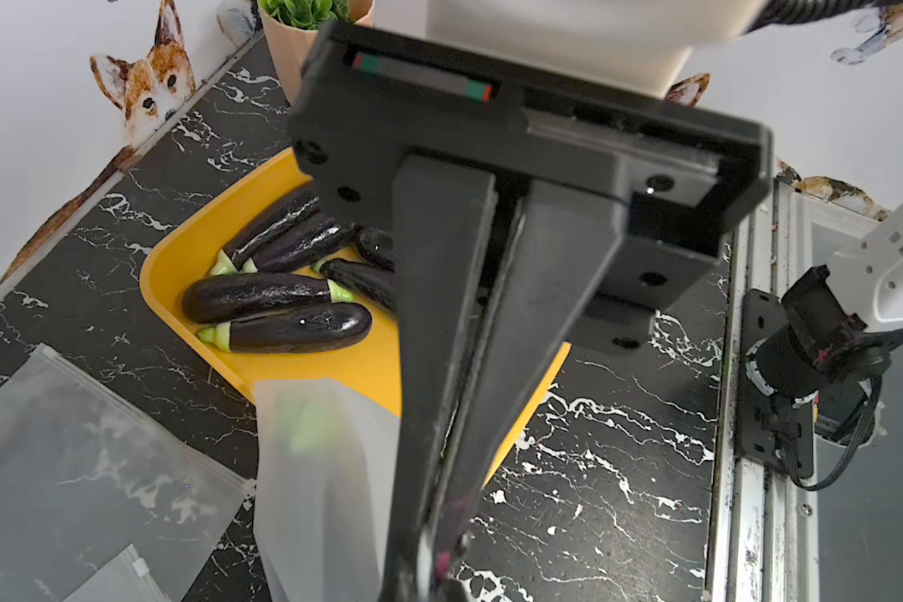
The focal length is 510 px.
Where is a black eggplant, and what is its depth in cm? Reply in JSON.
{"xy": [225, 297], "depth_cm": 47.4}
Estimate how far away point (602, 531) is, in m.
0.443
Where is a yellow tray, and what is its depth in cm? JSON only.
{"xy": [241, 206], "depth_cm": 51.3}
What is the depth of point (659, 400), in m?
0.510
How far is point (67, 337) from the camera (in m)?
0.483
